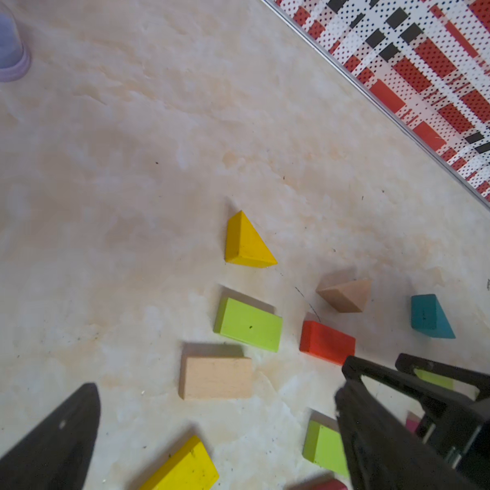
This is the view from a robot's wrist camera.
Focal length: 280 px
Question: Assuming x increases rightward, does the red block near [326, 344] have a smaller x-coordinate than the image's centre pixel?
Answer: No.

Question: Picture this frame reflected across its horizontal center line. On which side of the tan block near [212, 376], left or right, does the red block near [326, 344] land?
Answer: Right.

